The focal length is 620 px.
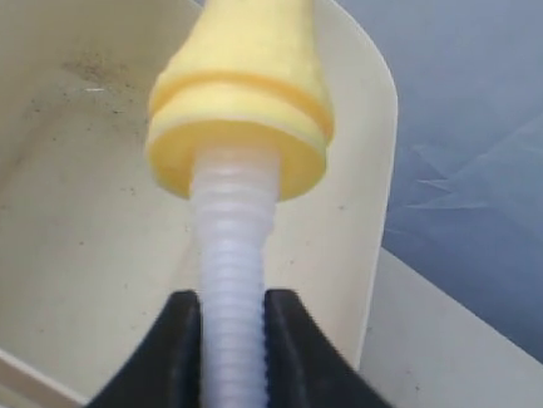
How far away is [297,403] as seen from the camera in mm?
80

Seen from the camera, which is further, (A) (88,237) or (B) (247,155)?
(A) (88,237)

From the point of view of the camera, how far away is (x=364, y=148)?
11.85 inches

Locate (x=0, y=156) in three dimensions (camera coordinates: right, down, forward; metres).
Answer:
(-0.145, -0.026, 0.324)

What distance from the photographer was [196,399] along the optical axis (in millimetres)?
97

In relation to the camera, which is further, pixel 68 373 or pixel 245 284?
pixel 68 373

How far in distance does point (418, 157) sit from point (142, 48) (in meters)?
0.288

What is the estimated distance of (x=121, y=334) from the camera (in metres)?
0.322

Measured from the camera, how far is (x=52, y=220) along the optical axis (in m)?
0.329

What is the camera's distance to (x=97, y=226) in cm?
34.3

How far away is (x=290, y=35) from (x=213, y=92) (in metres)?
0.019

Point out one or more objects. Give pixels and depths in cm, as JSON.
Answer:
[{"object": "pale ribbed tube", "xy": [235, 221], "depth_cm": 10.8}]

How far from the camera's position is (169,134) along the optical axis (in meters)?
0.110

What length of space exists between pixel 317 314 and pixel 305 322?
0.148 meters

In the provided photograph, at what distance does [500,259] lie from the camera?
23.98 inches

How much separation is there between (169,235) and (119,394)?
0.290 meters

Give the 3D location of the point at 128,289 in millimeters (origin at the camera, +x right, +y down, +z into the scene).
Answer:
(-78, 46, 336)

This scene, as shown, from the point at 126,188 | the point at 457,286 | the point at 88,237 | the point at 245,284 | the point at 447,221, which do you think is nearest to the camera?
the point at 245,284
